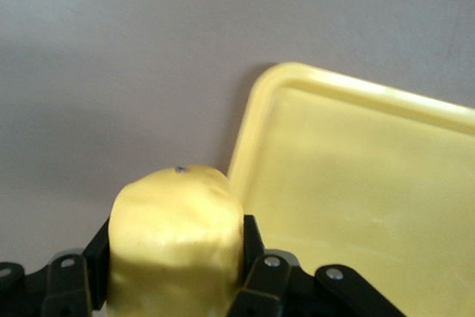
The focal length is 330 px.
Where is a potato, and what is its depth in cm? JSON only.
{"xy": [174, 245], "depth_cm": 11.5}
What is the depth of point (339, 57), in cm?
30.8
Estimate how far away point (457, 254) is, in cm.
33.7
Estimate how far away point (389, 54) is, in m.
0.304
